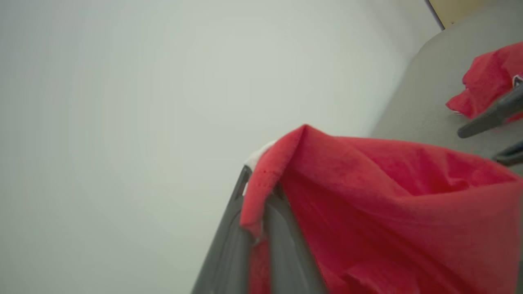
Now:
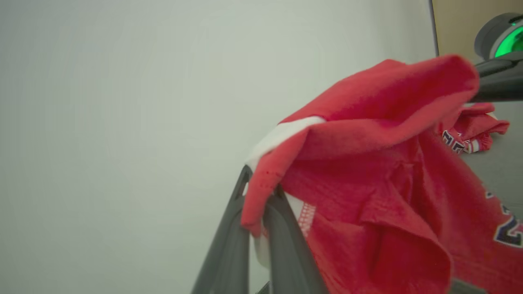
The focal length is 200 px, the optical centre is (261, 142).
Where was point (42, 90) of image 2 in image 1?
[42, 169]
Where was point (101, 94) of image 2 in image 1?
[104, 158]
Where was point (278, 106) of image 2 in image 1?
[298, 120]
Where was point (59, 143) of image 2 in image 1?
[69, 223]
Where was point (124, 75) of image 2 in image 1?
[124, 132]
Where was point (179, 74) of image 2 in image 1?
[184, 114]
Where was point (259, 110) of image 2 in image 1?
[279, 130]
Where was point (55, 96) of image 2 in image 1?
[56, 173]
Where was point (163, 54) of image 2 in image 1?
[162, 98]
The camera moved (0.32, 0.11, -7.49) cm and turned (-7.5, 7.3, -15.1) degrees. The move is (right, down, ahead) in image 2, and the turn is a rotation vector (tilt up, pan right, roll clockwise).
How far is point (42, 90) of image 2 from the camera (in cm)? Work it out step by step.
Match in image 1: (42, 169)
Lens distortion: too large to triangulate
Depth by eye ~ 32.0 cm
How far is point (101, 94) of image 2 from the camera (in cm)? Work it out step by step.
Match in image 1: (104, 158)
Lens distortion: too large to triangulate
Depth by eye ~ 37.1 cm
